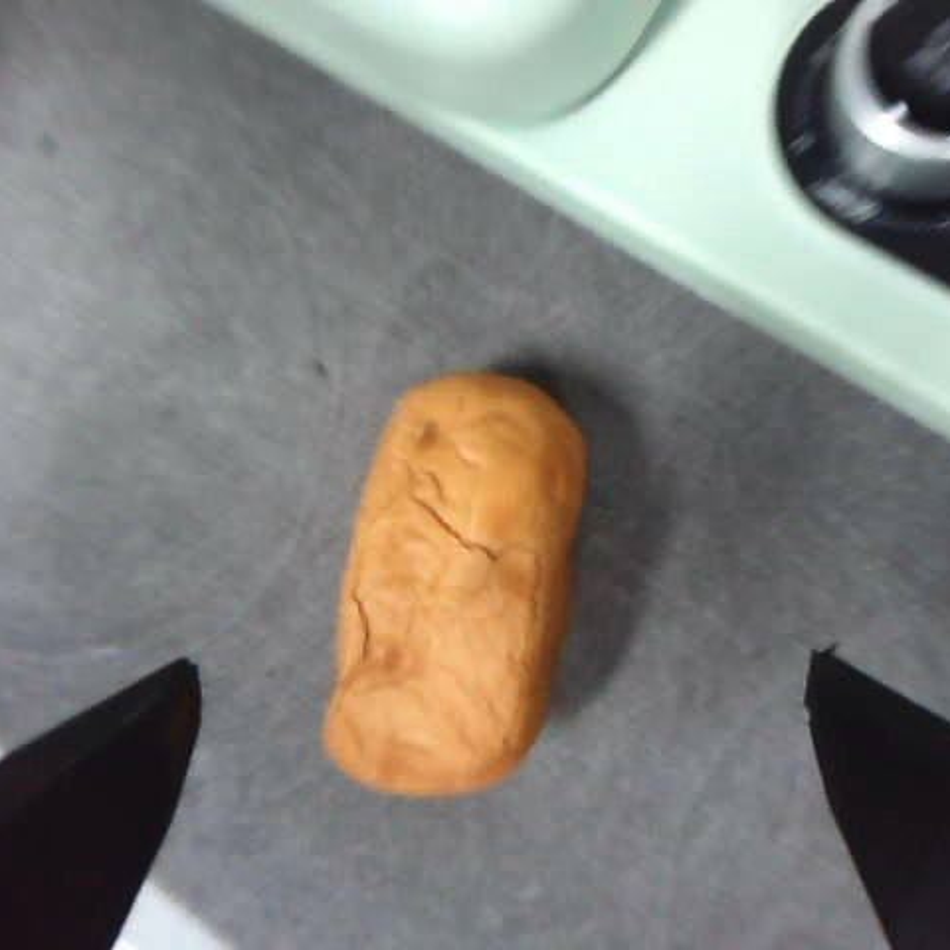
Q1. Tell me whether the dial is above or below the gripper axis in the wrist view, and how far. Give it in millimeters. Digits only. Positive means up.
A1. +79

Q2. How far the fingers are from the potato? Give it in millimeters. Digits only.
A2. 56

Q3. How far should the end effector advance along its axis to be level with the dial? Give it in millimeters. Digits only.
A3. 45

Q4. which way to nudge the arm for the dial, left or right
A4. right

